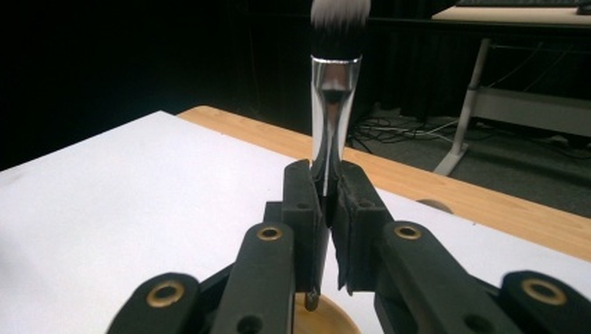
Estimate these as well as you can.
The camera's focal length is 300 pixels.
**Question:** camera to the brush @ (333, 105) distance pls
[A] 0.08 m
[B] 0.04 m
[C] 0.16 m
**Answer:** [A] 0.08 m

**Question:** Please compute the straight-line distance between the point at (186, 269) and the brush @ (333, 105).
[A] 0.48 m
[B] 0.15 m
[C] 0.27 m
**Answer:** [C] 0.27 m

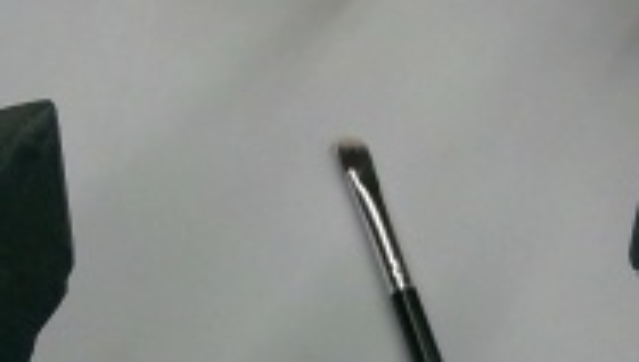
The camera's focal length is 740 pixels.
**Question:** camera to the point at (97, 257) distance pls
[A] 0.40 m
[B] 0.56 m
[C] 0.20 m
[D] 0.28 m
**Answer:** [C] 0.20 m

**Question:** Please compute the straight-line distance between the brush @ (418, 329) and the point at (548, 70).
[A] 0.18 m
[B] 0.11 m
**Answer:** [B] 0.11 m

